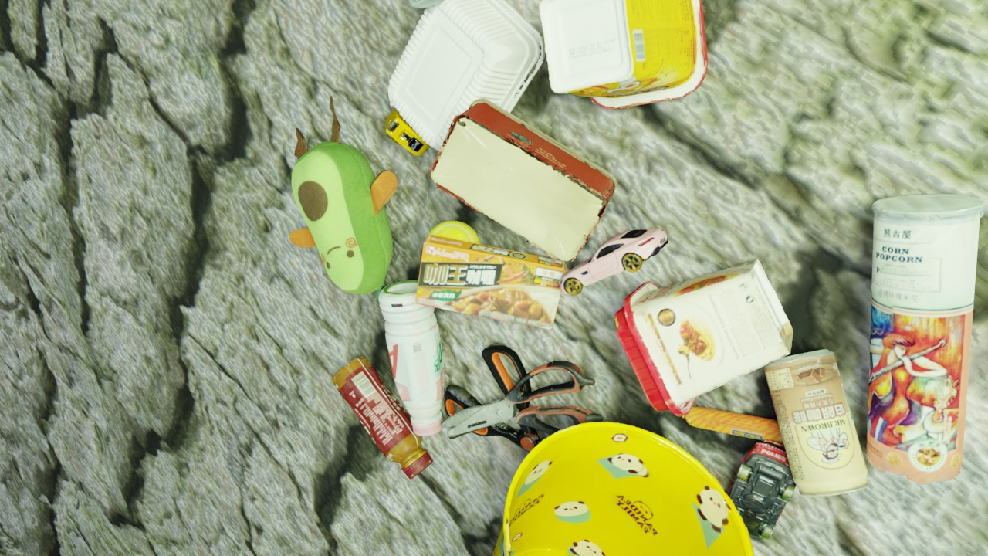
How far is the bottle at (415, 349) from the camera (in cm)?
88.9
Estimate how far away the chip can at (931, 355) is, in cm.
54.9
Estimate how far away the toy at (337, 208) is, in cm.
87.7
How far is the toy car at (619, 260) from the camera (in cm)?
69.6
